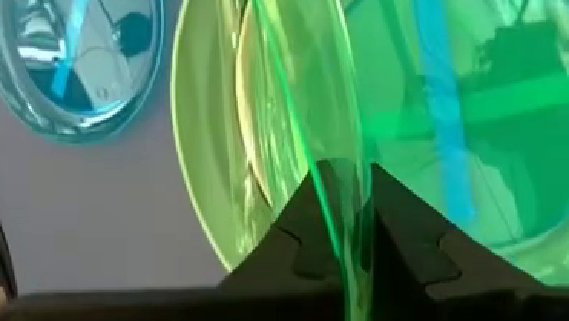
the surface at (378, 275) distance from lens (cm) = 8.5
the surface at (451, 201) z-depth (cm) = 20.8
extra depth of the surface at (80, 246) over the surface at (126, 0) (cm) = 6.0
camera-to-surface at (224, 125) distance (cm) = 24.4
the surface at (232, 3) depth estimate (cm) = 22.8
range to the surface at (2, 258) (cm) = 39.9
